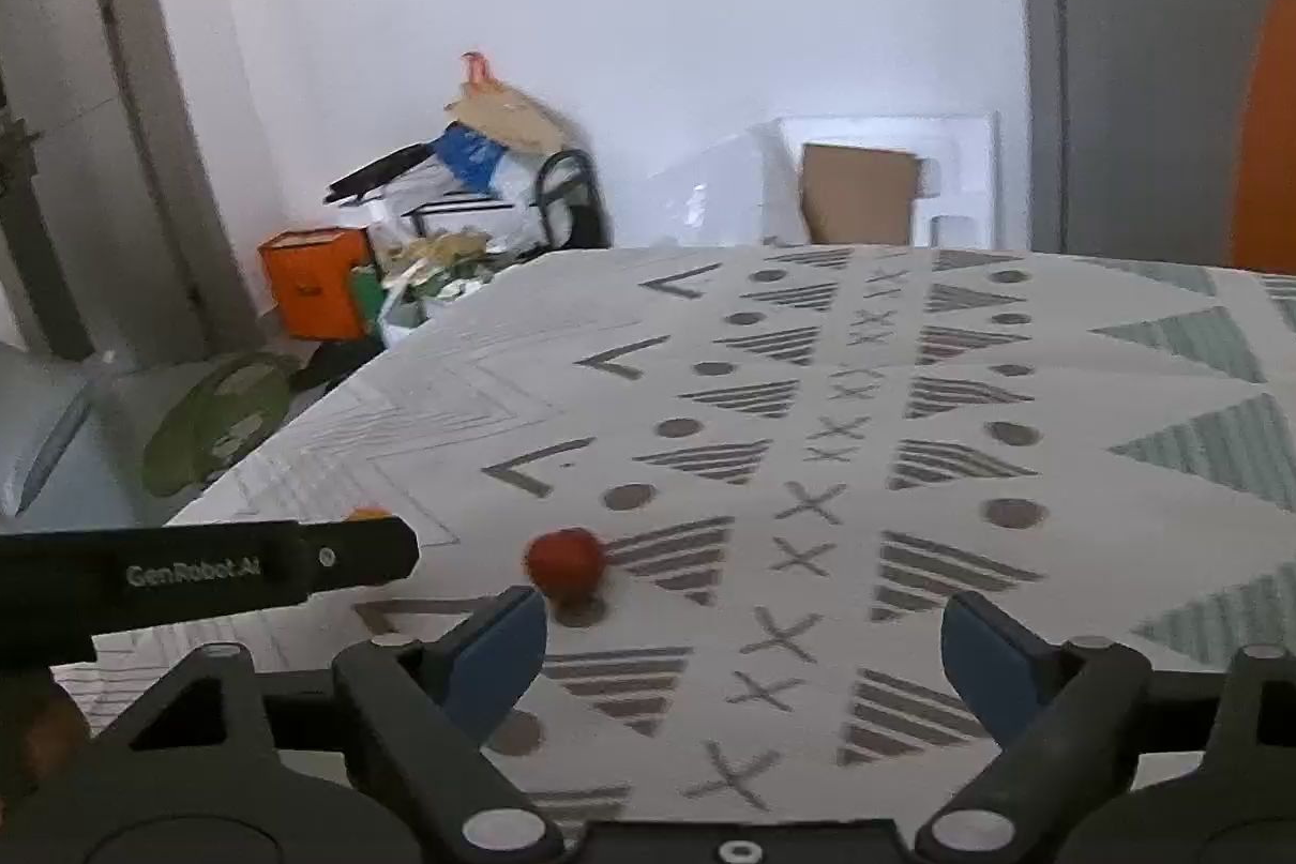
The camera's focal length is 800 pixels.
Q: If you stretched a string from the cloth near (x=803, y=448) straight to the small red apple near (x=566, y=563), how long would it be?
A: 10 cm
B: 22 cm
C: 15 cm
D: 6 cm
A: A
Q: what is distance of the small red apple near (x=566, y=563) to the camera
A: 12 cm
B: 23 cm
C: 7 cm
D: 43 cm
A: B
